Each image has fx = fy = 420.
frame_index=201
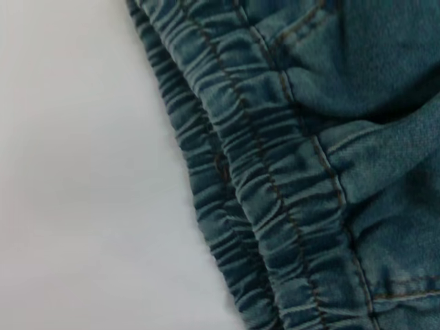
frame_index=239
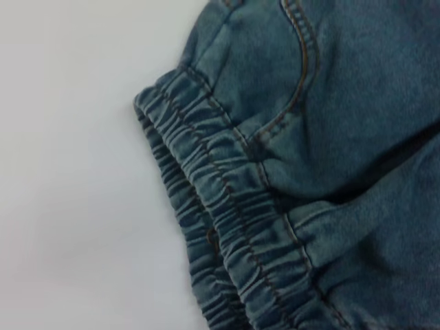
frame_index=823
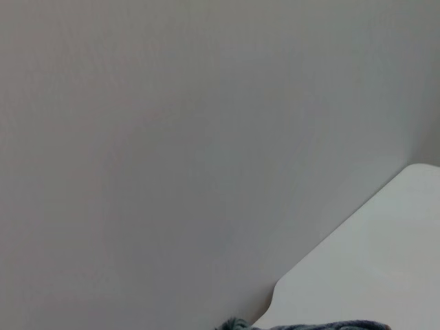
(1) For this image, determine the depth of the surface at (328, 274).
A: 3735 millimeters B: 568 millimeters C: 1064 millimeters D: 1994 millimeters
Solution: B
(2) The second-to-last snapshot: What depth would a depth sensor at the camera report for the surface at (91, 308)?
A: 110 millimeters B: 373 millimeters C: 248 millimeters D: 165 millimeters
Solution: C
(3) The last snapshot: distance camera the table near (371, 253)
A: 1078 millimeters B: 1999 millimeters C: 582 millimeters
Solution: C
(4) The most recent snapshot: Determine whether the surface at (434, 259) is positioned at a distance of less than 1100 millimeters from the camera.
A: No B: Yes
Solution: B
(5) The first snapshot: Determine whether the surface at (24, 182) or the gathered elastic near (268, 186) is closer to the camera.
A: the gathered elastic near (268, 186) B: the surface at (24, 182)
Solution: A
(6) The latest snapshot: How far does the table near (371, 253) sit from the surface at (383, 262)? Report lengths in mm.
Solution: 22 millimeters.
